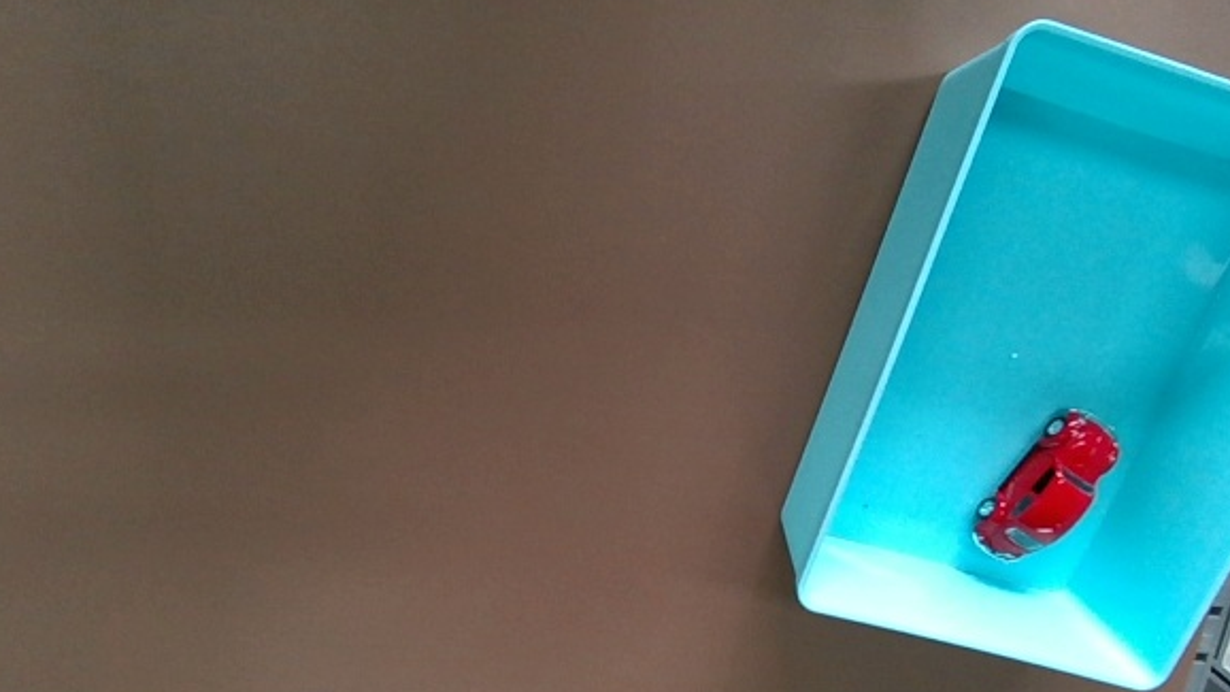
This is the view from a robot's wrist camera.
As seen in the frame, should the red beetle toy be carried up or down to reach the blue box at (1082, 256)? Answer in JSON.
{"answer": "up"}
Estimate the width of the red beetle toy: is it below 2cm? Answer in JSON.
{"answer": false}
